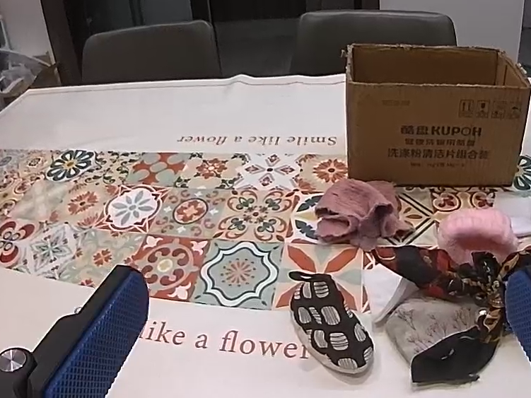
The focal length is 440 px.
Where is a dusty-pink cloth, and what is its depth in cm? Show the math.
Pixel: (357, 212)
Endpoints: (359, 247), (364, 182)
Size in the image = sqrt((364 - 359)**2 + (247 - 182)**2) = 65 px
Real size ~ 7.6 cm
Depth = focal length * real size / size in the image = 440 * 7.6 / 65 = 51.4 cm
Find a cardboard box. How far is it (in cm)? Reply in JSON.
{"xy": [431, 116], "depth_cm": 51.2}
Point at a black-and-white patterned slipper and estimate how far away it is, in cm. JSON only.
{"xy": [329, 330], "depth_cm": 34.3}
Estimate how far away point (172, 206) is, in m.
0.562
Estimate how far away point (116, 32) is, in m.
0.949
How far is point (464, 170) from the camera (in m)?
0.550
